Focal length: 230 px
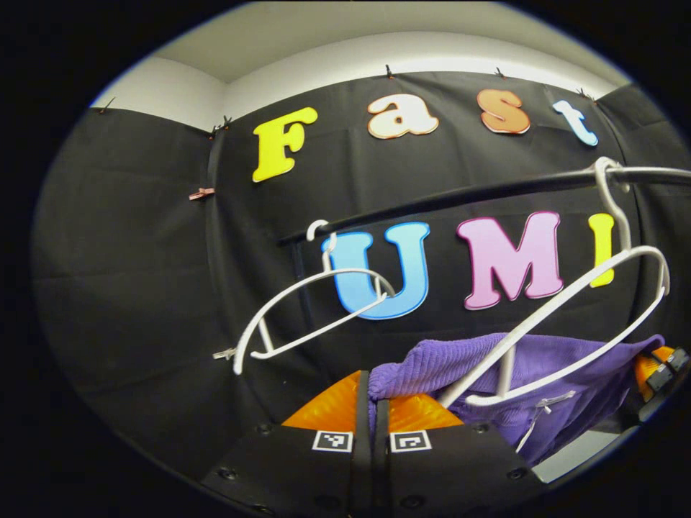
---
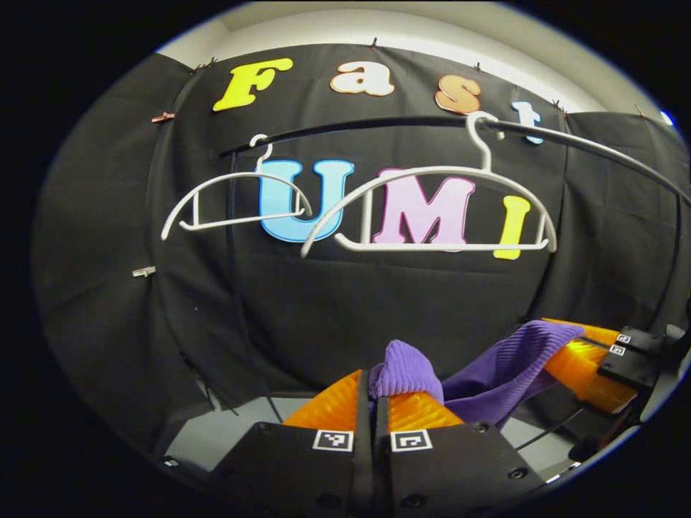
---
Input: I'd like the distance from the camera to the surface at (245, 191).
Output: 28 inches
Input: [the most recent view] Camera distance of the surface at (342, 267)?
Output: 31 inches
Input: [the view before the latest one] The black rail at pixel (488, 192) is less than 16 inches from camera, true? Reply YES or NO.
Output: YES
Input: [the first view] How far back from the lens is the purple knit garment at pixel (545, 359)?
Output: 4 inches
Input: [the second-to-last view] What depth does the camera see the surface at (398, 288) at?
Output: 26 inches
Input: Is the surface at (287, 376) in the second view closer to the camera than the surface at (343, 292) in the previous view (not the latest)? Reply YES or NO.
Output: NO
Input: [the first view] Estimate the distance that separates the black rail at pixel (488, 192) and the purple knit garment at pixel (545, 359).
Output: 7 inches
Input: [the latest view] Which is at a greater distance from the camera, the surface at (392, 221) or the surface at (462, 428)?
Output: the surface at (392, 221)
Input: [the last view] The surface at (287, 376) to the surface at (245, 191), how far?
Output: 36 inches
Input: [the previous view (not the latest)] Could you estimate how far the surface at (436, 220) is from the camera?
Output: 24 inches
